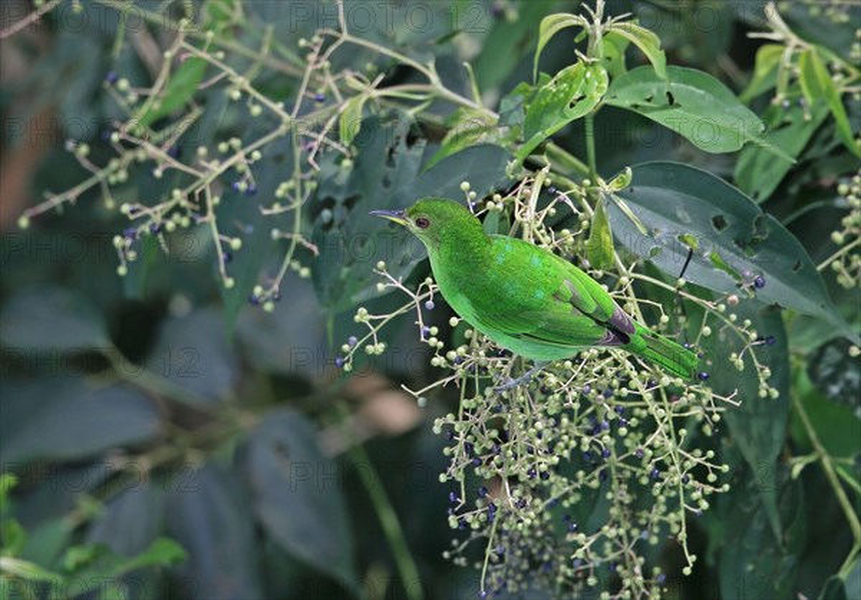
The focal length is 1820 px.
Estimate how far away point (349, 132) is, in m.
0.734
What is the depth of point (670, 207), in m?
0.672
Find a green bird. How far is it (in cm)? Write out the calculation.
Position in the image: (527, 293)
Edges: (372, 213), (702, 376)
Size in the image = √((702 - 372)² + (376 - 213)²) = 368 px
Physical size ≈ 12.5 cm
Distance = focal length × physical size / size in the image = 1820 × 12.5 / 368 = 61.8 cm
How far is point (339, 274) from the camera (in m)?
0.723
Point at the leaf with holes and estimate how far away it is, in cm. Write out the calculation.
Position in the image: (718, 240)
Edges: (620, 191), (855, 335)
Size in the image = √((855 - 620)² + (335 - 191)²) = 276 px
Physical size ≈ 10.1 cm
Distance = focal length × physical size / size in the image = 1820 × 10.1 / 276 = 66.6 cm
